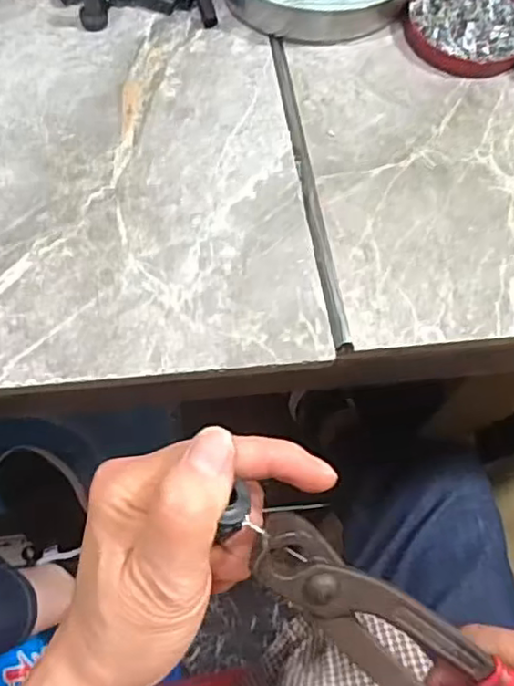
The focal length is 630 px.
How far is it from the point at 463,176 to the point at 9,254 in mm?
268

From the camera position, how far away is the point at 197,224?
1.162 ft

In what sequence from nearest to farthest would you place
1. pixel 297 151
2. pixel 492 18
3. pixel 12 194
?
1. pixel 12 194
2. pixel 297 151
3. pixel 492 18

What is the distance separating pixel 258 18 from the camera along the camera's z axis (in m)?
0.42

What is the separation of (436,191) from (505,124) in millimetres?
73

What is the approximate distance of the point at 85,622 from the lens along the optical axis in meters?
0.23

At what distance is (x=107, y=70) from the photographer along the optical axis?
1.292ft

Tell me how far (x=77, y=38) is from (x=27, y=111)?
0.224ft

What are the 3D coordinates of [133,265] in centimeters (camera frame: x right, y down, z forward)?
(-6.8, -4.2, 33.9)

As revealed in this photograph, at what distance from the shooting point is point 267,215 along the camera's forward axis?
1.193 feet

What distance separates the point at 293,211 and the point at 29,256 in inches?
5.93

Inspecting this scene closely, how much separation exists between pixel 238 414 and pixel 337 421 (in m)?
0.19

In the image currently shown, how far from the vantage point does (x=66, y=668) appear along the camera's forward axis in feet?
0.76

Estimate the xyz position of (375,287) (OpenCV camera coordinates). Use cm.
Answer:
(6.4, -3.0, 35.2)

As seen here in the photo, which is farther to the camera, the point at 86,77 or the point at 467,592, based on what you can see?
the point at 467,592

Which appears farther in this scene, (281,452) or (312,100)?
(312,100)

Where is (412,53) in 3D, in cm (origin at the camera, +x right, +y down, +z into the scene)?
(10.1, -19.1, 42.7)

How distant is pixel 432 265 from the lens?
1.187ft

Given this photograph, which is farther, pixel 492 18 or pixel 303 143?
pixel 492 18

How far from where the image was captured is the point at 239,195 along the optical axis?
366mm

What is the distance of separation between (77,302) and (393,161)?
207mm

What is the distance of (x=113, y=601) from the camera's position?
0.720 feet

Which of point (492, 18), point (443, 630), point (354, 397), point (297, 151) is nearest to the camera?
point (443, 630)
